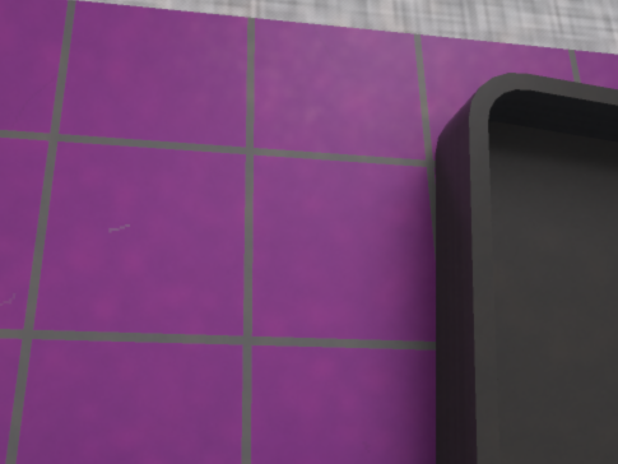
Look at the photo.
**what is distance of the tray at column 612, row 328 to the camera**
15.1 cm

**Range to pixel column 250, row 440?**
12.2 cm

**Depth comparison between pixel column 581, row 142 and pixel column 210, row 298: which is farther?**
pixel column 581, row 142

**For this image, determine the depth of pixel column 126, row 421.**
11.7 cm

**What's the depth of pixel column 506, row 89 in this frame?**
15.0 cm

**Would you say pixel column 121, row 459 lies more than 20 cm from where the camera is? Yes or no?**
no

